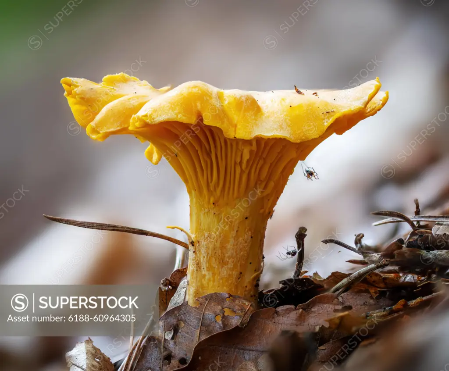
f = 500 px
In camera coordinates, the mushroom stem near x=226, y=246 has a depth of 8.2 centimeters.
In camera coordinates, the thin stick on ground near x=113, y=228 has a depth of 8.7 centimeters.
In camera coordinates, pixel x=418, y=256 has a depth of 7.9 centimeters.
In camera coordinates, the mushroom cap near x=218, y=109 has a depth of 6.9 centimeters.
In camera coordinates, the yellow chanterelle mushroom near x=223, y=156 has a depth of 7.7 centimeters.
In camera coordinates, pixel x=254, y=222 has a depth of 8.2 centimeters.
